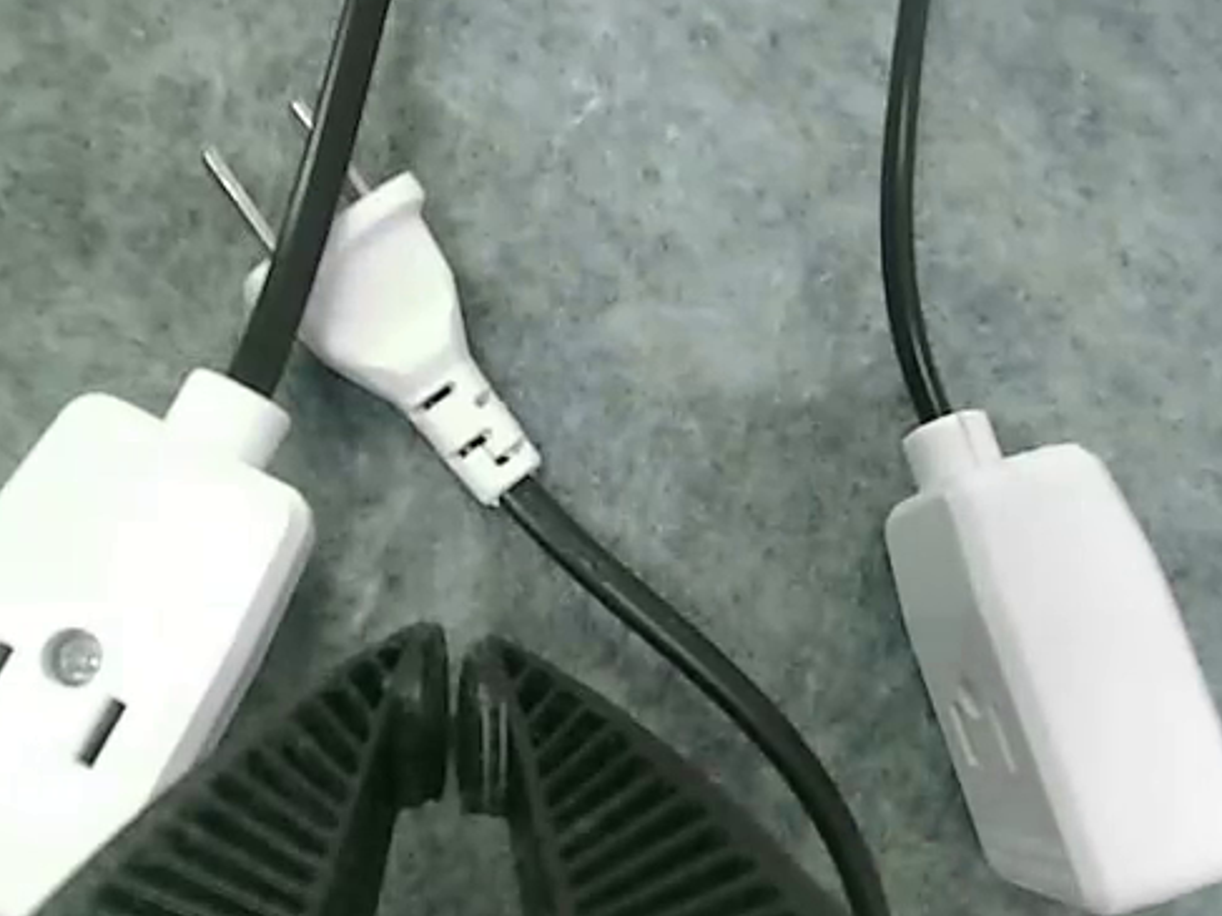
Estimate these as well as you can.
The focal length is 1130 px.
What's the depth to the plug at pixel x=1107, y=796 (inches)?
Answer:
Close to 4.7 inches.
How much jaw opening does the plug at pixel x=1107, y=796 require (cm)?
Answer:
Roughly 3.0 centimeters.
